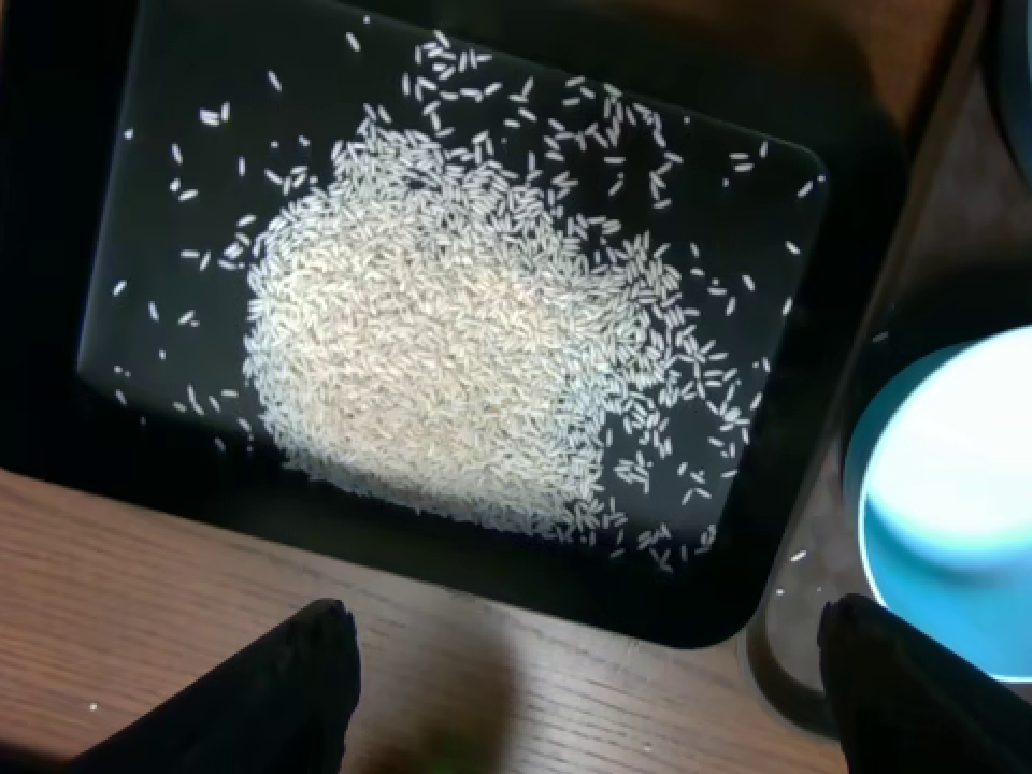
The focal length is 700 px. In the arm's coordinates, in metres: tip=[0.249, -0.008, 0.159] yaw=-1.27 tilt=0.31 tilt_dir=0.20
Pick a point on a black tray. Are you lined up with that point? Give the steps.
Black tray: pixel (39, 388)
Going straight down, the gripper lands at: (566, 412)
Offset right in the image ~ -0.188 m
Offset up in the image ~ 0.009 m
Image right, in the arm's axes = (cos(yaw), sin(yaw)) = (cos(-1.27), sin(-1.27)) = (0.296, -0.955)
Image up, in the arm's axes = (-sin(yaw), cos(yaw)) = (0.955, 0.296)
Move = offset right * image right + offset up * image up = -0.188 * (0.296, -0.955) + 0.009 * (0.955, 0.296) = (-0.047, 0.182) m
Goal = tip + move = (0.249, -0.008) + (-0.047, 0.182) = (0.202, 0.174) m
Length of the move = sqrt((-0.047)**2 + 0.182**2) = 0.188 m
Lined up (within 0.02 m)? 0.188 >= 0.02, so no
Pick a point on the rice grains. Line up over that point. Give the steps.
Rice grains: pixel (428, 342)
Going straight down, the gripper lands at: (566, 412)
Offset right in the image ~ -0.051 m
Offset up in the image ~ 0.026 m
Image right, in the arm's axes = (cos(yaw), sin(yaw)) = (cos(-1.27), sin(-1.27)) = (0.296, -0.955)
Image up, in the arm's axes = (-sin(yaw), cos(yaw)) = (0.955, 0.296)
Move = offset right * image right + offset up * image up = -0.051 * (0.296, -0.955) + 0.026 * (0.955, 0.296) = (0.010, 0.056) m
Goal = tip + move = (0.249, -0.008) + (0.010, 0.056) = (0.259, 0.048) m
Length of the move = sqrt(0.010**2 + 0.056**2) = 0.057 m
Lined up to begin with (within 0.02 m)? 0.057 >= 0.02, so no
